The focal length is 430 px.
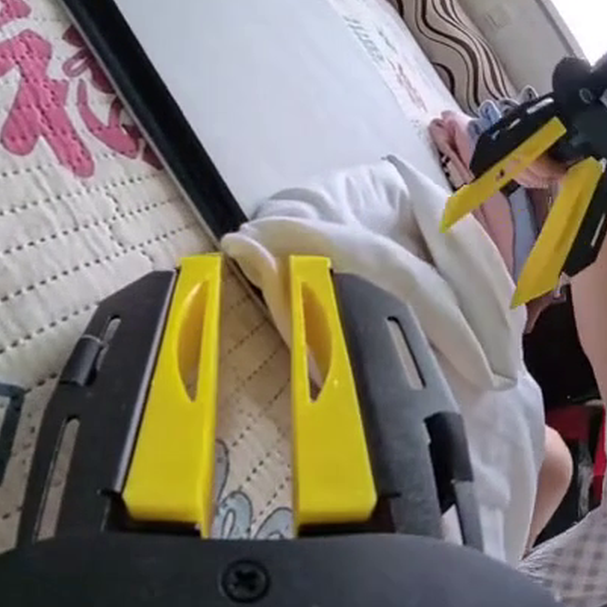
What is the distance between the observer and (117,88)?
0.188 meters

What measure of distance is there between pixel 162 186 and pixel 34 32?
0.109 meters

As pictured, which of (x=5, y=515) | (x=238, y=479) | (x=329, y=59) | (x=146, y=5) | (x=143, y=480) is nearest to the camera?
(x=143, y=480)

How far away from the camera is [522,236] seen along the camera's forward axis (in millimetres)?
777

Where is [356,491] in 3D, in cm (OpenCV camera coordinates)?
(0.9, 3.2, 6.8)

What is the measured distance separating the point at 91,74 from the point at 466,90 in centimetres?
168.7

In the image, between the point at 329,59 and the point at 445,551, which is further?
the point at 329,59

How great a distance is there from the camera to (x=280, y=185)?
0.254 metres

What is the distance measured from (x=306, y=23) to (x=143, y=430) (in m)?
0.502

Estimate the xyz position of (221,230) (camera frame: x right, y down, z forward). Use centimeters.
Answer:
(-4.1, -3.7, 21.1)

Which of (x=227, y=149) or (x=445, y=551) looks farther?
(x=227, y=149)

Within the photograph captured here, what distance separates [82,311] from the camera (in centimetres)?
14.3

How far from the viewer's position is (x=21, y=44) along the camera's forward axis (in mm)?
150

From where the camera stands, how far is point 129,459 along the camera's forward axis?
0.069m

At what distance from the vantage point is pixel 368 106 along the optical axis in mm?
468

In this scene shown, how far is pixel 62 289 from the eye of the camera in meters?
0.139

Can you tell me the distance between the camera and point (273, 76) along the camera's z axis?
0.999 feet

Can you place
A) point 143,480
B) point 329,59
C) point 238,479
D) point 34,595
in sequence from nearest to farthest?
point 34,595 → point 143,480 → point 238,479 → point 329,59

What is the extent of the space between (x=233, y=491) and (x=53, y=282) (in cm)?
10.7

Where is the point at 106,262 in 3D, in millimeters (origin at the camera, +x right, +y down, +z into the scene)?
(-79, -15, 158)

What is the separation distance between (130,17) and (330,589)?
0.890 ft

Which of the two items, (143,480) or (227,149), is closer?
(143,480)

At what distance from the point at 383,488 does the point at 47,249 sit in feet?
0.455
